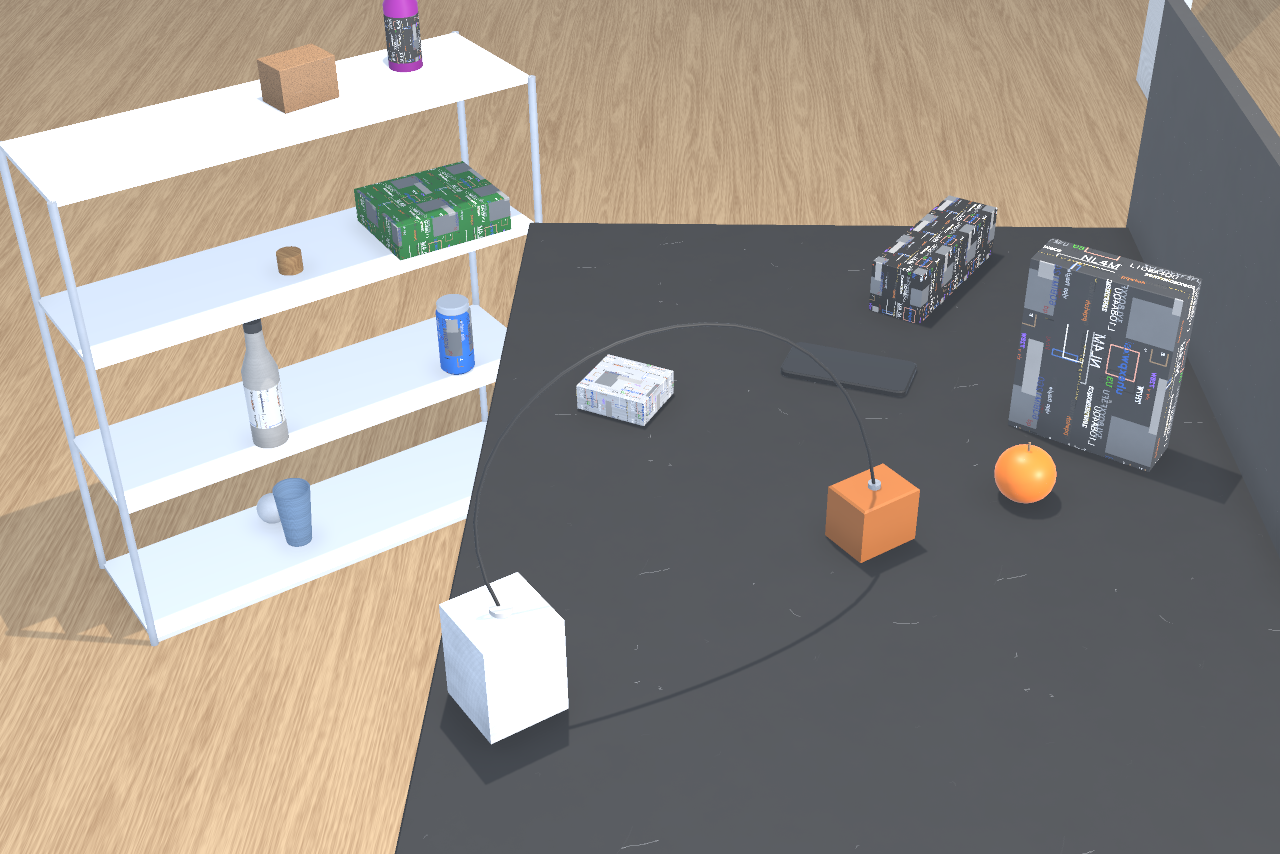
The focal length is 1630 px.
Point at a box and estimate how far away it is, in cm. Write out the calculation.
Pixel: (625, 389)
Endpoints: (583, 379), (666, 400)
Size in pixels = √((666 − 583)² + (400 − 379)²) = 86 px
Physical size ≈ 9.6 cm
Distance from the camera = focal length × physical size ÷ size in pixels = 1630 × 9.6 ÷ 86 = 182.0 cm
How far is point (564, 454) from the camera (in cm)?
175.9
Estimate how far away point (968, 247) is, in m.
2.043
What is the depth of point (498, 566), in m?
1.600
